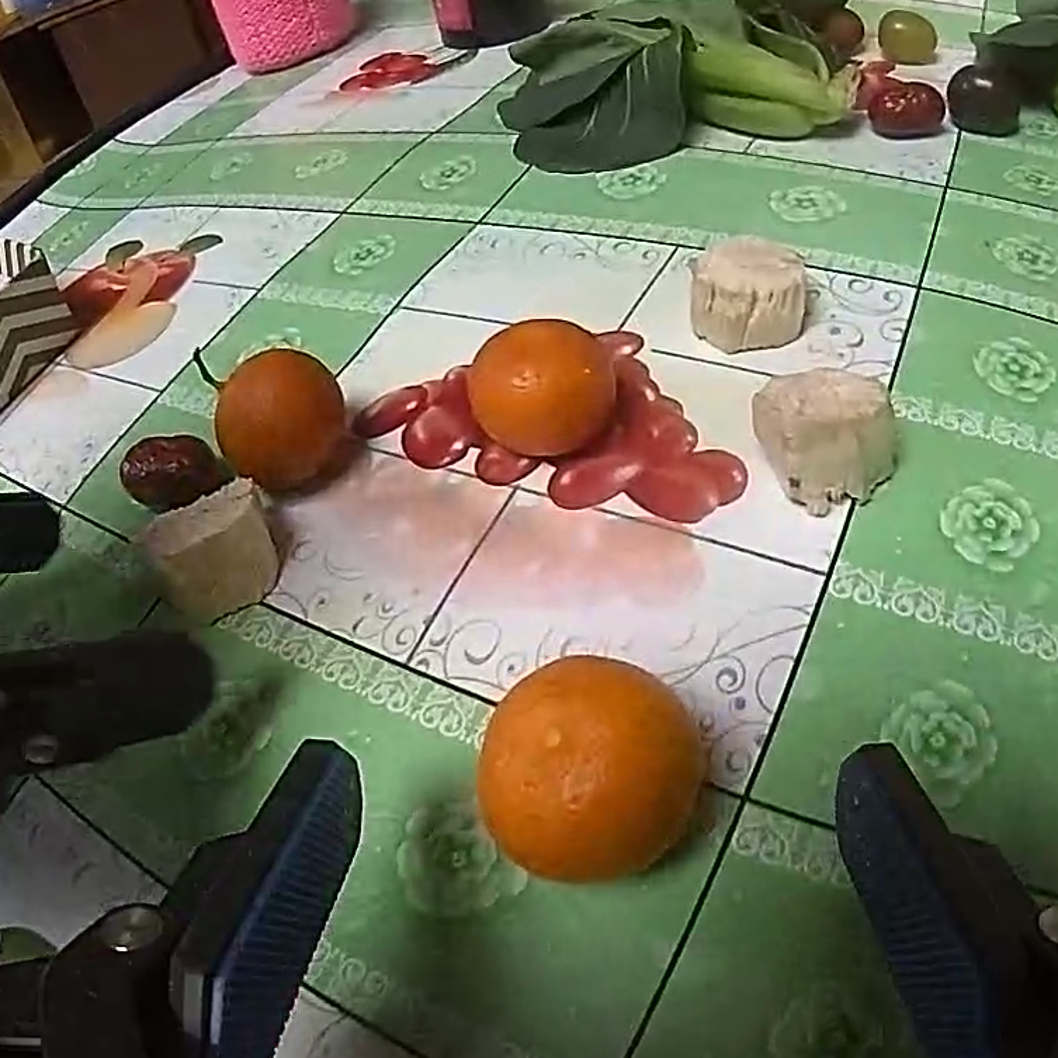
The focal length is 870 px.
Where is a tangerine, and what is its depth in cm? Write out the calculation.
Position in the image: (589, 758)
Endpoints: (478, 767), (704, 767)
Size in the image = 704 - 478 = 226 px
Real size: about 3.2 cm
Distance = focal length * real size / size in the image = 870 * 3.2 / 226 = 12.3 cm
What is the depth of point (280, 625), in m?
0.172
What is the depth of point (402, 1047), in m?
0.115
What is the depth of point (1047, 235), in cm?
22.1
